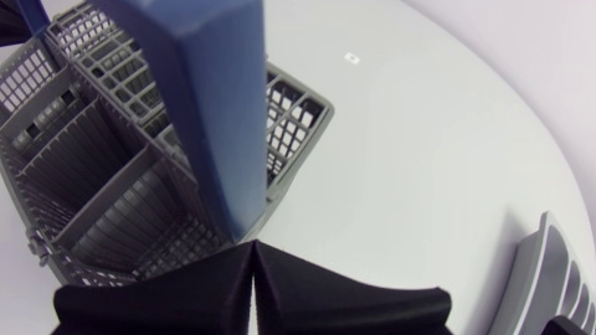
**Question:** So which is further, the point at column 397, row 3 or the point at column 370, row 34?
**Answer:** the point at column 397, row 3

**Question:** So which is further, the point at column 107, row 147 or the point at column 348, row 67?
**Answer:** the point at column 348, row 67

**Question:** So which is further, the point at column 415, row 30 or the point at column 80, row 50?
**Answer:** the point at column 415, row 30

